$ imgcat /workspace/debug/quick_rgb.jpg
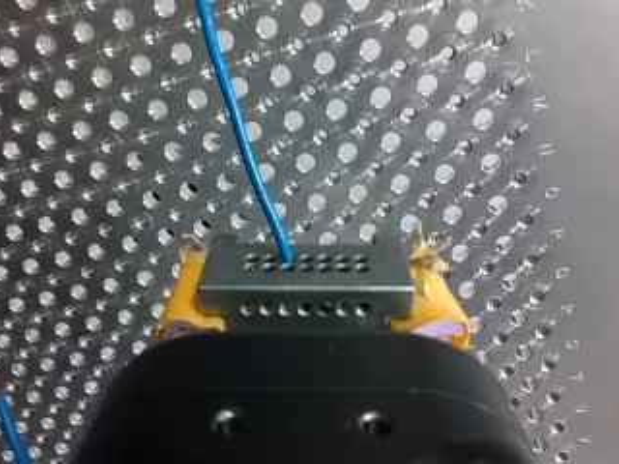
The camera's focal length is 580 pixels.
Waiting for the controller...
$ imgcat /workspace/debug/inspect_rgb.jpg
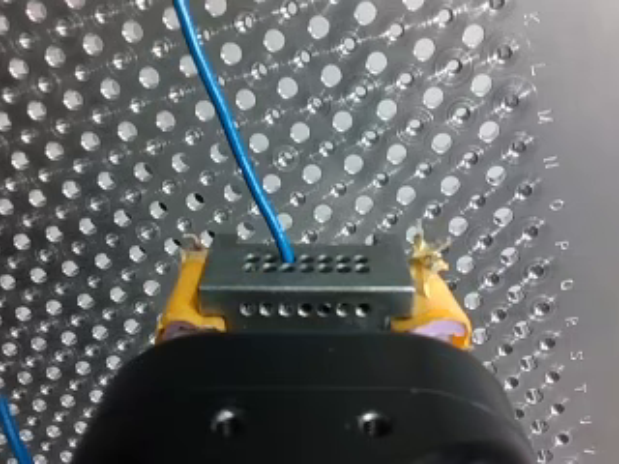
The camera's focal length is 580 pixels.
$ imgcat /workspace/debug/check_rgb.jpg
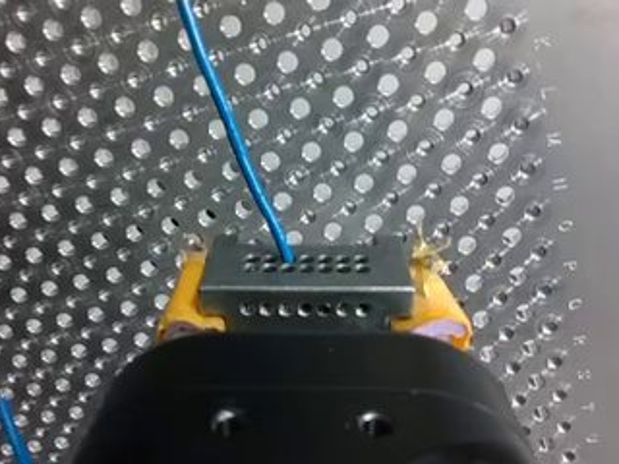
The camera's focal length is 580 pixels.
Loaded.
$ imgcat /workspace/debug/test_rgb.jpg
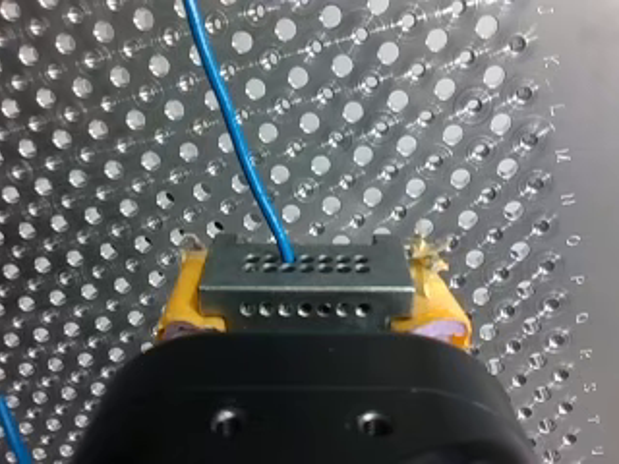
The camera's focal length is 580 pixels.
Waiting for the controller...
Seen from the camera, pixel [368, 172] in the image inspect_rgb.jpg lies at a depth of 10 inches.
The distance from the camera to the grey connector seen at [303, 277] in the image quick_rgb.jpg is 5 inches.
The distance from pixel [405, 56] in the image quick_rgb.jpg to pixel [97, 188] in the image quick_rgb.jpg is 6 inches.
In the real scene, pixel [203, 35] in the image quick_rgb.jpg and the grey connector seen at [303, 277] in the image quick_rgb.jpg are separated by 7 inches, point to point.
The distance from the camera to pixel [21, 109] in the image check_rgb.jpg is 11 inches.
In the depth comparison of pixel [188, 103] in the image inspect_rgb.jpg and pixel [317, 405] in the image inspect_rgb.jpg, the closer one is pixel [317, 405] in the image inspect_rgb.jpg.
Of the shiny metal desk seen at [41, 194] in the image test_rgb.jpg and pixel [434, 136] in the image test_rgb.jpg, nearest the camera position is pixel [434, 136] in the image test_rgb.jpg.
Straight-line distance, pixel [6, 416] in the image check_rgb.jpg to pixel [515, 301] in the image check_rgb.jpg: 12 inches.
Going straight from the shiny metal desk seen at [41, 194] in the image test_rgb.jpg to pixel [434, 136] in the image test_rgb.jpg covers 8 inches.
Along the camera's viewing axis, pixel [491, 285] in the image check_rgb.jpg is 11 inches out.
